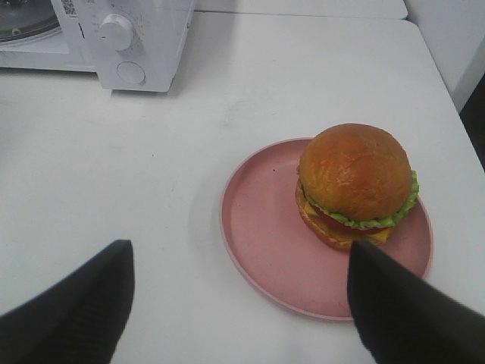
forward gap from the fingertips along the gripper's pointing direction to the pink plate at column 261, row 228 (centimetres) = 24.4
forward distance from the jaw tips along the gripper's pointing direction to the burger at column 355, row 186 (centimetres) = 18.5
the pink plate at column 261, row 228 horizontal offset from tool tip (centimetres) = right 2.5
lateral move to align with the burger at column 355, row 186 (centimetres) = right 9.7
